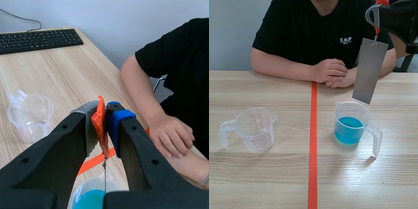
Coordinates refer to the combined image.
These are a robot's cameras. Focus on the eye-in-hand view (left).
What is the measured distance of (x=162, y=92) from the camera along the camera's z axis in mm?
963

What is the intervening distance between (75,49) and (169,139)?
0.55 meters

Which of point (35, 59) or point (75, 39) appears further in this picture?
point (75, 39)

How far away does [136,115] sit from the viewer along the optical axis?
1.771ft

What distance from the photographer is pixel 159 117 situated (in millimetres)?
468

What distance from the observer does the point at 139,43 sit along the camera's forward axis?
2.837ft

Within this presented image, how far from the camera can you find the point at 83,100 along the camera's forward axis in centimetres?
55.1

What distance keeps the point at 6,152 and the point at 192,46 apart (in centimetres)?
57.4

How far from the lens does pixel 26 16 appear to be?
0.88 meters

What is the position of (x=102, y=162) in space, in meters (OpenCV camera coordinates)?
(-0.004, 0.141, 0.423)

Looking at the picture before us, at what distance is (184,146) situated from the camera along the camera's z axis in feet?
1.25

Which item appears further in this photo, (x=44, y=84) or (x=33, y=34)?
(x=33, y=34)

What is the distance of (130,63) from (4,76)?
0.41 meters

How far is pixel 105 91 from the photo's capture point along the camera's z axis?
59.2cm

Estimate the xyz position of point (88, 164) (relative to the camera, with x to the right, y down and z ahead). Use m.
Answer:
(-0.037, 0.143, 0.415)

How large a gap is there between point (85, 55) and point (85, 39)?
0.14 meters
